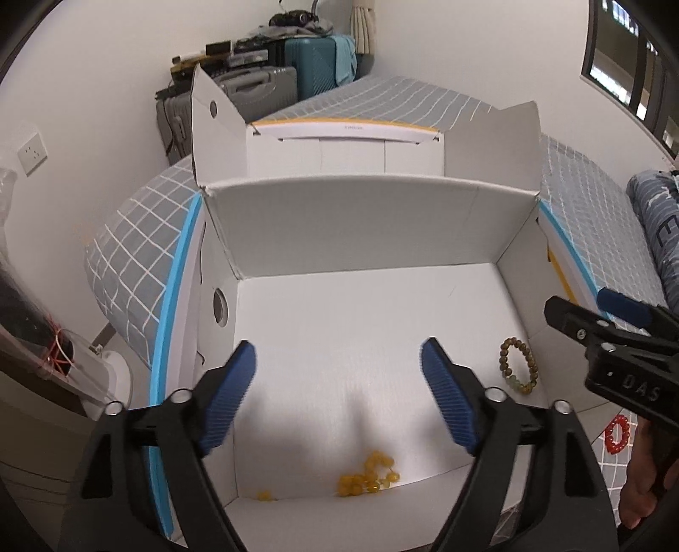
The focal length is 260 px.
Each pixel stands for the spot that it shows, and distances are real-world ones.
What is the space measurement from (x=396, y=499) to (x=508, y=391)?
0.16 meters

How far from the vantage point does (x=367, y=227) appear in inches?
9.25

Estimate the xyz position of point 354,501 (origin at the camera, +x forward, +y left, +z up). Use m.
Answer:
(0.152, -0.014, -0.178)

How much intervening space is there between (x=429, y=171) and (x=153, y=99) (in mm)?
836

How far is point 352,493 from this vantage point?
0.16 metres

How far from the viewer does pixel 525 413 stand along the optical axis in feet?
0.19

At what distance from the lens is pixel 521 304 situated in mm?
260

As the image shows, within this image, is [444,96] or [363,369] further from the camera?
[444,96]

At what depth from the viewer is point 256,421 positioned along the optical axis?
0.19 meters

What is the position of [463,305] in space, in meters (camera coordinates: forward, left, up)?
(0.268, -0.141, -0.030)

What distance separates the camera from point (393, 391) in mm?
214

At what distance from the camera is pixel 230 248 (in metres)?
0.23

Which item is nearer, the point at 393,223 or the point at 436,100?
the point at 393,223

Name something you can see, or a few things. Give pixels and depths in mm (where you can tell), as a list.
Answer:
- pillow (656,221)
- yellow bead bracelet (368,472)
- brown bead bracelet (517,363)
- open white cardboard box (365,221): 228 mm

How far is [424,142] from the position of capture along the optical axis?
0.40 meters

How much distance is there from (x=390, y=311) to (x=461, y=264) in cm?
12.1

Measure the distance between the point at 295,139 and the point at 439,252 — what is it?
283 mm

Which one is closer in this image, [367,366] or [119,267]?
[367,366]
